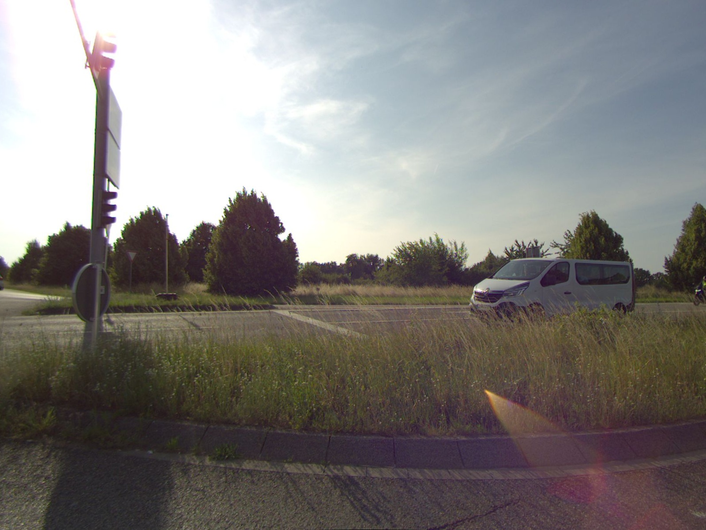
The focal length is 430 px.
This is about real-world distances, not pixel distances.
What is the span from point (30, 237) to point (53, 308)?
60926 mm

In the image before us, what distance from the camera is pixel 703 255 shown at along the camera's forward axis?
140 ft

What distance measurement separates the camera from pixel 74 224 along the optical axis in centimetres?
5118

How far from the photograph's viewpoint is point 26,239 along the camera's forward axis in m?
61.4

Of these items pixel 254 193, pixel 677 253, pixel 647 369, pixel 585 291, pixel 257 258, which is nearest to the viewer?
pixel 647 369

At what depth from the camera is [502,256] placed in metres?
56.3

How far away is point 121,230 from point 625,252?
45.8 m

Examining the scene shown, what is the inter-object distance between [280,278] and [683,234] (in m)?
43.4

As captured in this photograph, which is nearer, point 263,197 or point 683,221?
point 263,197

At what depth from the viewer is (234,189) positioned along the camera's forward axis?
33.4m

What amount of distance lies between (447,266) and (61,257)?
43842 mm

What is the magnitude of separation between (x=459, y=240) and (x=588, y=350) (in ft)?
166

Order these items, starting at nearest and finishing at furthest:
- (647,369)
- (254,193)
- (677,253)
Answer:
(647,369) < (254,193) < (677,253)

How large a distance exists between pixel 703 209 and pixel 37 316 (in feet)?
186

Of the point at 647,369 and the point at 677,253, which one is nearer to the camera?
the point at 647,369

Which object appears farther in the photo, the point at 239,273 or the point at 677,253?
the point at 677,253

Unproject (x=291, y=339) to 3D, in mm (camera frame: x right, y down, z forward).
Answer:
(-834, 978, 5962)

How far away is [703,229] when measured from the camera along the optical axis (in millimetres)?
44139

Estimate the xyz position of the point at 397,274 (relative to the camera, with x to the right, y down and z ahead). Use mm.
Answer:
(4812, 972, 46846)

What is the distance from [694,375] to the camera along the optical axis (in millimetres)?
5036

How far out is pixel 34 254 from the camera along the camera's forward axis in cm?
6093

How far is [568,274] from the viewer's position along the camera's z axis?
39.8 feet

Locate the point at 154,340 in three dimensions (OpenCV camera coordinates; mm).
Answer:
(-2309, 847, 5166)
